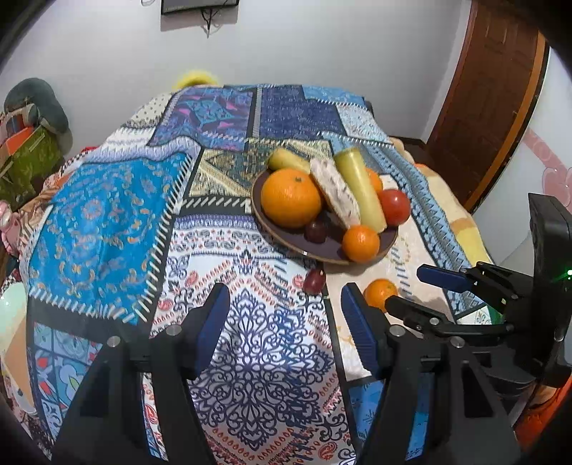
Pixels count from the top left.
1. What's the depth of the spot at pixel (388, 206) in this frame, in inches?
Somewhere near 9.5 inches.
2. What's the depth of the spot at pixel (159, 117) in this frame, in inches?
Somewhere near 14.3 inches.
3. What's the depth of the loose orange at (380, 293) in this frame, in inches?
Somewhere near 7.5 inches.
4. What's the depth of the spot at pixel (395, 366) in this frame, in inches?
Somewhere near 2.2 inches.
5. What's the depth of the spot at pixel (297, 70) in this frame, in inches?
Somewhere near 43.0 inches.
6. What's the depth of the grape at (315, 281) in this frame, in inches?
Somewhere near 8.1 inches.
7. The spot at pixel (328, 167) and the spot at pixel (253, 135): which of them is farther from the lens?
The spot at pixel (253, 135) sits farther back.
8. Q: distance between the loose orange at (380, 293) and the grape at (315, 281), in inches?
That's roughly 2.6 inches.
